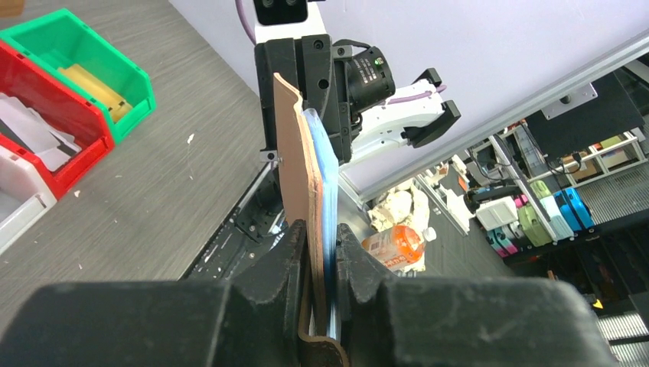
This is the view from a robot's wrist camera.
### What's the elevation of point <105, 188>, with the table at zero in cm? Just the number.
0.0

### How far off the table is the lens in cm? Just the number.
51.5

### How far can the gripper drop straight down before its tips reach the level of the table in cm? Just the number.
41.9

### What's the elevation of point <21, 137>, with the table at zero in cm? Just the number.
2.0

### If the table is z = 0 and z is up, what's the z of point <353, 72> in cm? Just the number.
39.5

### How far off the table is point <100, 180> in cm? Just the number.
0.0

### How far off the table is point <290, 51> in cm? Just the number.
40.3

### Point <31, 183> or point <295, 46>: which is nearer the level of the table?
point <31, 183>

